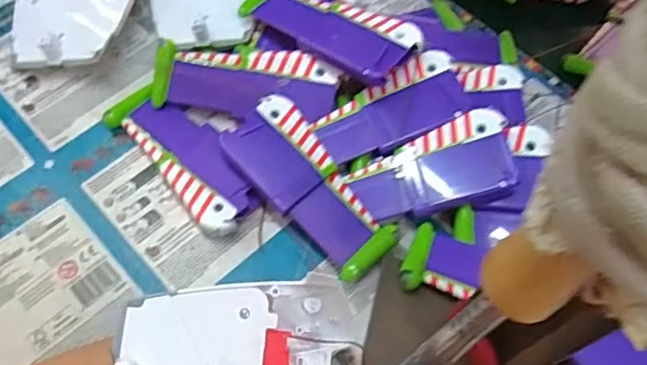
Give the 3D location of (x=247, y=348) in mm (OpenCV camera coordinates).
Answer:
(-36, 79, 289)

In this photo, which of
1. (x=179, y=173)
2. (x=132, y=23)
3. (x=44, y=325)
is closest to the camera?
(x=44, y=325)

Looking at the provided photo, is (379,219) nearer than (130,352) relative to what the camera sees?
No

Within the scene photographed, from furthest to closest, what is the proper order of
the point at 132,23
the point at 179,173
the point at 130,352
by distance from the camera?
the point at 132,23 → the point at 179,173 → the point at 130,352

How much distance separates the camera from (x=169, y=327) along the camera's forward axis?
286 millimetres

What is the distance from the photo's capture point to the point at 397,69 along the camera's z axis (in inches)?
15.20

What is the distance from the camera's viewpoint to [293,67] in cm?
39.3

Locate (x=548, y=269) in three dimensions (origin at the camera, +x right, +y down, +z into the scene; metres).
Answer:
(0.055, 0.021, 0.147)

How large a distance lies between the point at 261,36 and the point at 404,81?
10.5 cm

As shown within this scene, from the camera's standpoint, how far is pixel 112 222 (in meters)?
0.372

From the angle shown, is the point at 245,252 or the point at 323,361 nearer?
the point at 323,361

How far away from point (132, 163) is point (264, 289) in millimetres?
148

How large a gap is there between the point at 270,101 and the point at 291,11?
73 mm

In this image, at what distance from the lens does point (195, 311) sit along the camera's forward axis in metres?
0.289

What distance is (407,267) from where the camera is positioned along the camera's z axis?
0.334 metres

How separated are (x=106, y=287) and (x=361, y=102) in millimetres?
191

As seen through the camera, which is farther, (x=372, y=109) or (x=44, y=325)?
(x=372, y=109)

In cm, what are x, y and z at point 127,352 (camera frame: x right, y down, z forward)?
(-9.0, 7.8, 27.8)

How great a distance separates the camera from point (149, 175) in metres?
0.385

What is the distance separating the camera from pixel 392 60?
1.218 ft

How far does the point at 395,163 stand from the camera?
37.0cm

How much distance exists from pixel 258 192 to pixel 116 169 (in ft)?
0.312

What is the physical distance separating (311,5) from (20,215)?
23.0 cm
